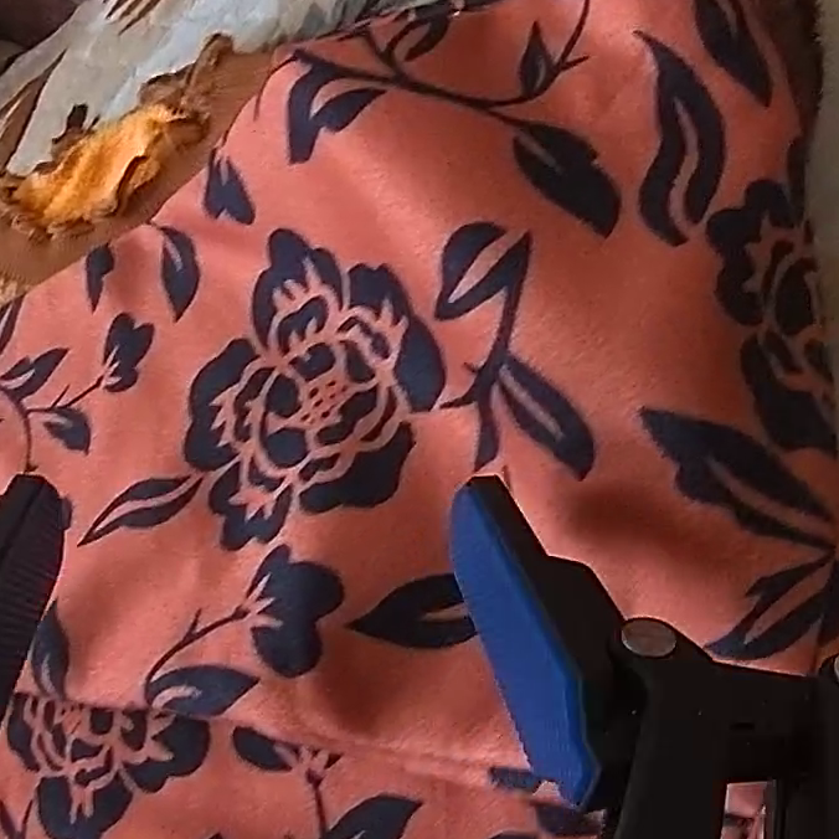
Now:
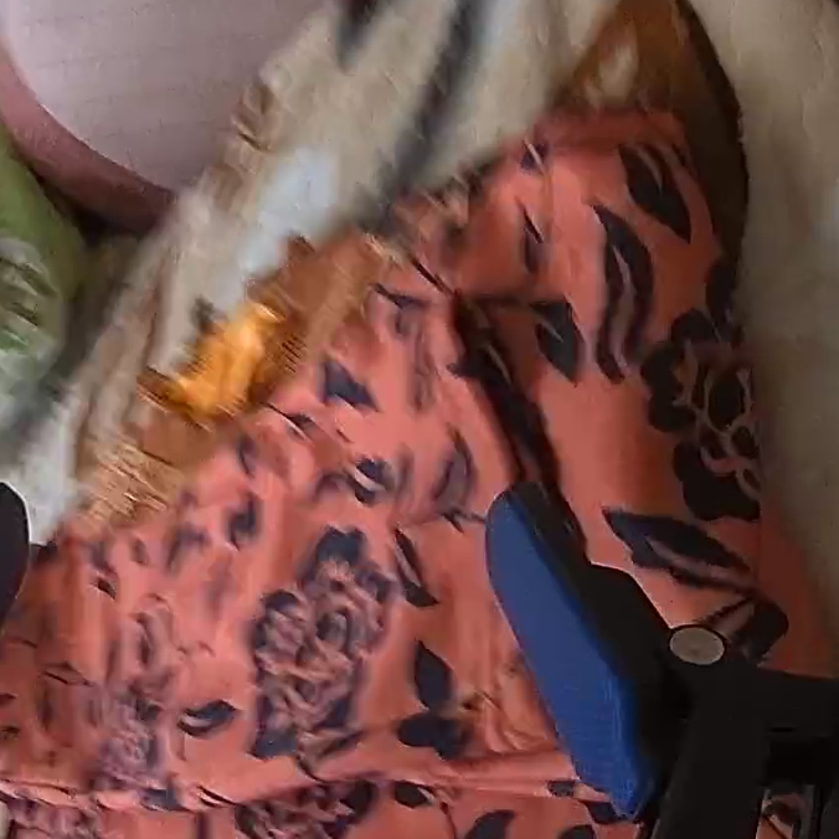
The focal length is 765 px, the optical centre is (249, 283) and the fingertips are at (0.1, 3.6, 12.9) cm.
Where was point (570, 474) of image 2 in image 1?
[581, 346]
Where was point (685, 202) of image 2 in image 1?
[767, 67]
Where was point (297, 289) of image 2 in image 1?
[206, 91]
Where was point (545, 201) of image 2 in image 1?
[573, 25]
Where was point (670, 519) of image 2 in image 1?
[740, 435]
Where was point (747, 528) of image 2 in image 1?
[831, 469]
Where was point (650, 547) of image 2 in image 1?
[709, 470]
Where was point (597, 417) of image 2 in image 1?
[637, 281]
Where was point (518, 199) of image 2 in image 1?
[532, 17]
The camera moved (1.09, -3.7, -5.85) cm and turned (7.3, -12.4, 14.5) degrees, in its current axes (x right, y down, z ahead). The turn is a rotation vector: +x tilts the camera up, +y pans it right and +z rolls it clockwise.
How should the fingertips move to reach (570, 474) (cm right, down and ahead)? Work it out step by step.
In image 1: (581, 346)
Lens distortion: large, but it mostly cancels out here
Without the rotation = (581, 346) rotated by (-7.3, 12.4, -14.5) degrees = (826, 339)
Parallax in x = 826 − 570 = 256 px
Pixels from centre = 826 − 249 = 577 px
Depth = (focal length × move right − pixels from centre × move ahead) ÷ parallax = (765 × 1.09 − 577 × (-5.85)) ÷ 256 = (833.85 − (-3375.45)) ÷ 256 = 4209.3 ÷ 256 = 16.4 cm
Right of the camera ≈ 7.5 cm
Down from the camera ≈ 4.5 cm
Offset = (right, down, depth) − fingertips = (7.5, 4.5, 16.4) − (0.1, 3.6, 12.9) = (7.4, 0.9, 3.5) cm
Would closing now pinch that exact spot? no
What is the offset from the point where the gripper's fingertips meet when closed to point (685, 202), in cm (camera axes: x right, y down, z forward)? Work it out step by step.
In image 1: (767, 67)
Lens distortion: too large to triangulate
Depth by eye ≈ 15.9 cm
Right of the camera ≈ 10.3 cm
Down from the camera ≈ -1.9 cm
Offset = (right, down, depth) − fingertips = (10.3, -1.9, 15.9) − (0.1, 3.6, 12.9) = (10.2, -5.5, 3.0) cm
Would closing now pinch that exact spot? no
